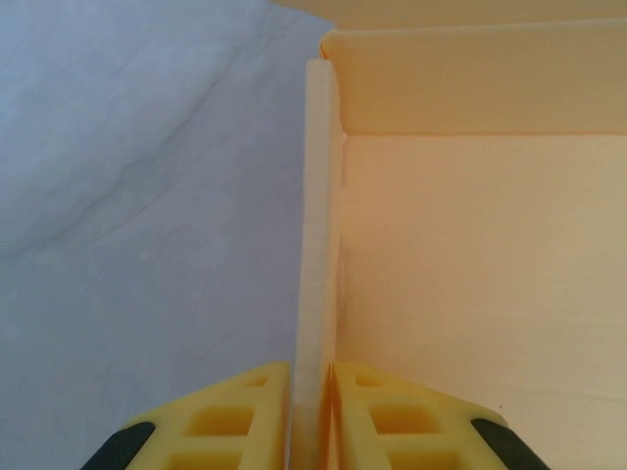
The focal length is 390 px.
**Question:** Can you tell me which is farther away, point <611, 391> or point <45, 30>?
**Answer:** Point <45, 30>

**Question:** Point <324, 179> and point <270, 265>: which is further from the camera?
**Answer:** Point <270, 265>

**Question:** Point <541, 78> is how far from the camera?
**Answer:** Approx. 9.0 cm

